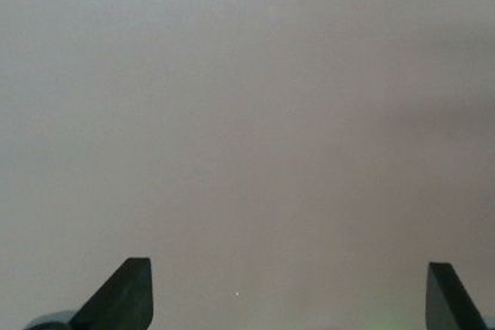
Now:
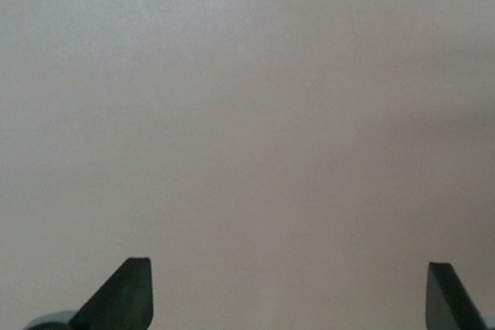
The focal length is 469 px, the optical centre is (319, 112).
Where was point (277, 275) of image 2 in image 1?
[294, 237]
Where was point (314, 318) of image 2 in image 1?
[329, 281]
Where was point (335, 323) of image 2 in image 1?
[349, 287]
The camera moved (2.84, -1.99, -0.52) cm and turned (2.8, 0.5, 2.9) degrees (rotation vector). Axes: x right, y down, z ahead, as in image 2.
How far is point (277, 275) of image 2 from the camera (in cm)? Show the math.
In image 1: (294, 237)
Lens distortion: small
Without the rotation = (294, 237) rotated by (-2.8, -0.5, -2.9) degrees = (297, 263)
Disparity in x = 297 − 277 = 20 px
Pixels from centre = 297 − 319 = -22 px
Depth = (focal length × move right − pixels from centre × move ahead) ÷ disparity = (469 × 2.84 − (-22) × (-0.52)) ÷ 20 = (1331.96 − 11.44) ÷ 20 = 1320.52 ÷ 20 = 66.0 cm
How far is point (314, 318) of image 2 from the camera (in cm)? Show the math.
In image 1: (329, 281)
Lens distortion: small
Without the rotation = (329, 281) rotated by (-2.8, -0.5, -2.9) degrees = (334, 307)
Disparity in x = 334 − 314 = 20 px
Pixels from centre = 334 − 319 = 15 px
Depth = (focal length × move right − pixels from centre × move ahead) ÷ disparity = (469 × 2.84 − 15 × (-0.52)) ÷ 20 = (1331.96 − (-7.8)) ÷ 20 = 1339.76 ÷ 20 = 67.0 cm
